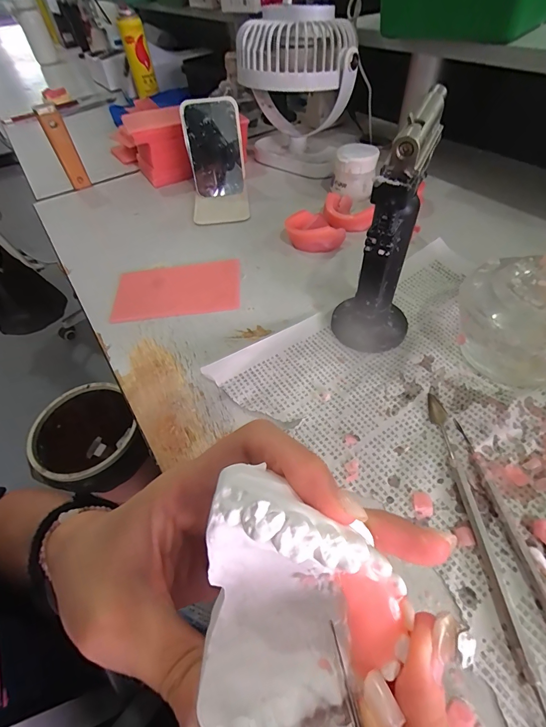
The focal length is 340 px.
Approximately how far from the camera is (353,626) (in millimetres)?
102

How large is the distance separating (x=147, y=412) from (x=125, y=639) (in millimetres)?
149

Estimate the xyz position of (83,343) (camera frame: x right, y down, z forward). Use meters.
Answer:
(-0.796, -0.083, 1.437)

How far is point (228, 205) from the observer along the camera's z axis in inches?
16.96

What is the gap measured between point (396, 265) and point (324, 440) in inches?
5.01

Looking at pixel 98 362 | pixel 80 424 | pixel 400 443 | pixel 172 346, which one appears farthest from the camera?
pixel 98 362

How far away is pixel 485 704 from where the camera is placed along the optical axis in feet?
0.476

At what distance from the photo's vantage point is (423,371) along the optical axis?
254 mm

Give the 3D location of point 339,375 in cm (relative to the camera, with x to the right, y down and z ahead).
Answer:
(5.0, 0.9, 25.9)

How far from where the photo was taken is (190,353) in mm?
281

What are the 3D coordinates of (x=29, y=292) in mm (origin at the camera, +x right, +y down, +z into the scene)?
(-844, -246, 1189)

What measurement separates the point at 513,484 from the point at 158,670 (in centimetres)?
20.1

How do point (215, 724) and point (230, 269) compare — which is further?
point (230, 269)

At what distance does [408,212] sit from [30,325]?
4.627ft

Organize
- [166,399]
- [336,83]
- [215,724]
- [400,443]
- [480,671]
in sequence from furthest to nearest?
1. [336,83]
2. [166,399]
3. [400,443]
4. [480,671]
5. [215,724]

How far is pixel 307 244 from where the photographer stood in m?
0.367

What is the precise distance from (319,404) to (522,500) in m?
0.129

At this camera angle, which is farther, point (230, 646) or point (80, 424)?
point (80, 424)

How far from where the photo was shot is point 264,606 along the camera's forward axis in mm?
112

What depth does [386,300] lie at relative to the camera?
25.5cm

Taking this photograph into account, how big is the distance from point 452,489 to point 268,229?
326 mm

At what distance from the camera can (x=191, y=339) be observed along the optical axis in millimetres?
291

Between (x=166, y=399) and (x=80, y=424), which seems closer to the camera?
(x=166, y=399)
